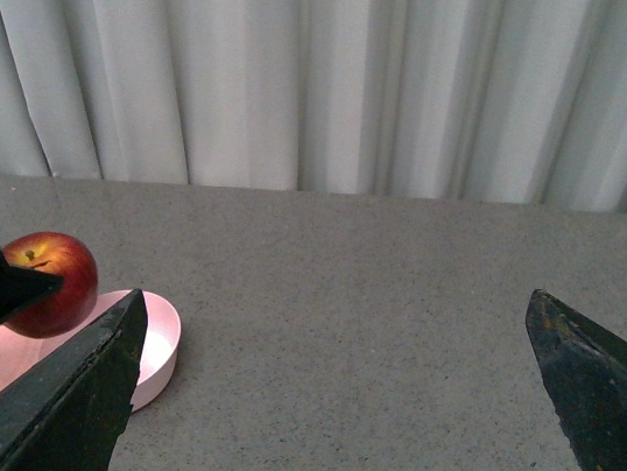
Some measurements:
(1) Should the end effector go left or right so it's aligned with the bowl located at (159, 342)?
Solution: left
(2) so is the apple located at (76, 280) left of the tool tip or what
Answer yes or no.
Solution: yes
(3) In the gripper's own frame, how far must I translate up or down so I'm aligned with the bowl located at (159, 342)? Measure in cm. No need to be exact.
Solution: down: 27 cm
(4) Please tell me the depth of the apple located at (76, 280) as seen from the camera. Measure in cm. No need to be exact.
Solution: approx. 35 cm
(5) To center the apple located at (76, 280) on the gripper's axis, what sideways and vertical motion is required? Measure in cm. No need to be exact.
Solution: left: 17 cm, down: 16 cm
